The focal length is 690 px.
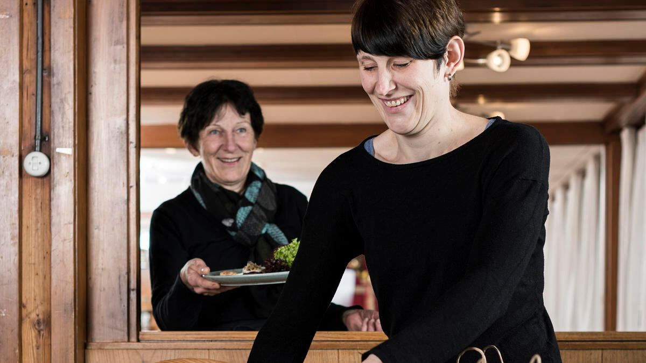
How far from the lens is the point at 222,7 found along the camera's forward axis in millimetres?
2654

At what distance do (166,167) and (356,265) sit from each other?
2.43 m

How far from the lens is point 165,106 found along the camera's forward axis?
5.38 meters

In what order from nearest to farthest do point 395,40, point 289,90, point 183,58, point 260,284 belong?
point 395,40 → point 260,284 → point 183,58 → point 289,90

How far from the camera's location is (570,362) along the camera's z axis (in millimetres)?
1972

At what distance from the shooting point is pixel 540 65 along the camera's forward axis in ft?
15.1

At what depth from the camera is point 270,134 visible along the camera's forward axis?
629 cm

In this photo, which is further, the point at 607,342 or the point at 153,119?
the point at 153,119

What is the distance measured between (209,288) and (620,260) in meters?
4.61

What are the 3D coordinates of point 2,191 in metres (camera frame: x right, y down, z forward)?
(-0.89, 0.03, 1.91)

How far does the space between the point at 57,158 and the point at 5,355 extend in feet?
1.83

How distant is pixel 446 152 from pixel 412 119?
8 centimetres

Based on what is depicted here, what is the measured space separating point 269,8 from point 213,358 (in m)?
1.42

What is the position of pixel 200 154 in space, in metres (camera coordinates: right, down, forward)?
(-0.41, -0.09, 2.31)

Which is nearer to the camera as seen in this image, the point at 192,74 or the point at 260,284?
the point at 260,284

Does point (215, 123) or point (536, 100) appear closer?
point (215, 123)

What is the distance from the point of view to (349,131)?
6.21m

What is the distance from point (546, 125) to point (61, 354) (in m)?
5.32

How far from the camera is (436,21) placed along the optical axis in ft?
3.45

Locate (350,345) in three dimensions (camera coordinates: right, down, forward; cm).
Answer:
(8, 47, 198)

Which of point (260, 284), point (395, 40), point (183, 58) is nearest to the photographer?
point (395, 40)

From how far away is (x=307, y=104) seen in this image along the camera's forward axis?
5371 mm

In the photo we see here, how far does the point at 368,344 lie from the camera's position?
6.48ft
